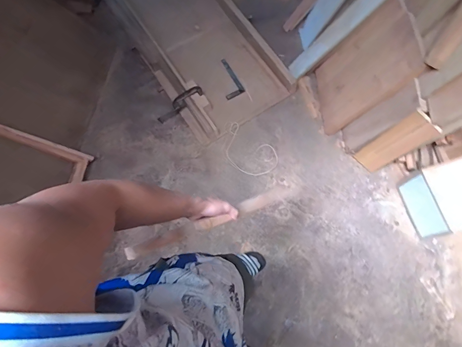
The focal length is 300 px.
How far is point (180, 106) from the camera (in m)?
1.57
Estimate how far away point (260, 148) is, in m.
1.58
